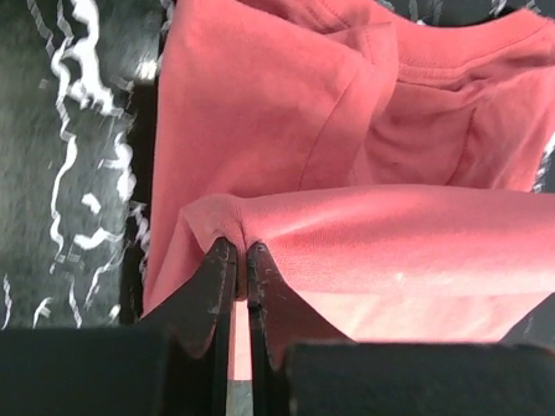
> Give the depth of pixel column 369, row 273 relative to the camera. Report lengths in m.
0.170m.
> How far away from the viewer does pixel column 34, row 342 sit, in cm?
3.3cm.
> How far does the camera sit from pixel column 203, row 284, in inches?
4.0in.
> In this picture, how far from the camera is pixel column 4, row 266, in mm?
237mm.
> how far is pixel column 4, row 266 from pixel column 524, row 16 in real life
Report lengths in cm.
32.6cm.
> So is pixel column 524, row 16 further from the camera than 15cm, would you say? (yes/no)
Yes.
